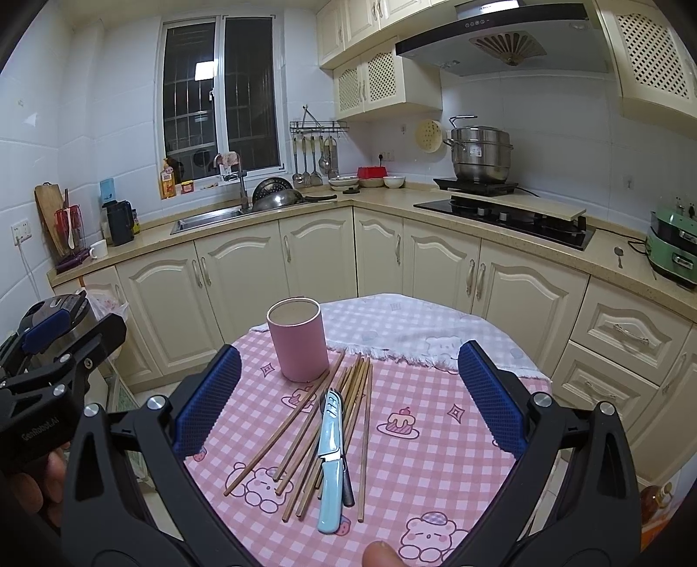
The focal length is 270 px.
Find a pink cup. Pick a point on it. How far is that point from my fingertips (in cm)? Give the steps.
Where the fingertips would meet: at (353, 342), depth ≈ 12.9 cm
Pink cup: at (296, 327), depth ≈ 35.3 cm
Ahead = object depth - fingertip depth = 35.3 - 12.9 = 22.4 cm
Right of the fingertips ≈ -7.5 cm
Down from the fingertips ≈ 4.3 cm
Straight-line distance = √(ahead² + right² + down²) = √(22.4² + (-7.5)² + 4.3²) = 24.0 cm
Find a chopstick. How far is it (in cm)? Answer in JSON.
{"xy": [330, 370], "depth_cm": 41.3}
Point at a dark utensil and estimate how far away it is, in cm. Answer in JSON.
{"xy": [269, 186], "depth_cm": 152.6}
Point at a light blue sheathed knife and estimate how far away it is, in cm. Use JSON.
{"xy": [330, 447], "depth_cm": 26.4}
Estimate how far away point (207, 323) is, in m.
1.226
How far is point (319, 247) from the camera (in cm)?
145.8
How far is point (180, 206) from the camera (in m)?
1.468
